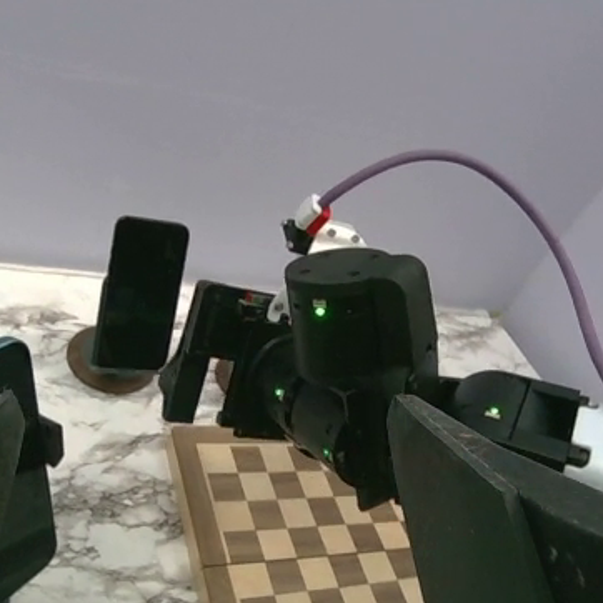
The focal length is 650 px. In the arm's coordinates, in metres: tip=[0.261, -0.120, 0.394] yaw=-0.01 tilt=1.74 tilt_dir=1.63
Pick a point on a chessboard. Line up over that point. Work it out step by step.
Chessboard: pixel (305, 582)
Spot straight below the gripper: below the image
Error right in the image ≈ 0.192 m
Error up in the image ≈ 0.182 m
Image right, in the arm's axes = (cos(yaw), sin(yaw)) = (cos(-0.01), sin(-0.01)) = (1.000, -0.010)
Image up, in the arm's axes = (-sin(yaw), cos(yaw)) = (0.010, 1.000)
Move = error right × image right + error up × image up = 0.192 × (1.000, -0.010) + 0.182 × (0.010, 1.000) = (0.194, 0.180) m
New position = tip + move = (0.261, -0.120) + (0.194, 0.180) = (0.455, 0.060) m
Distance to move = √(0.194² + 0.180²) = 0.265 m
Lined up before the move (within 0.02 m)? 0.265 ≥ 0.02, so no
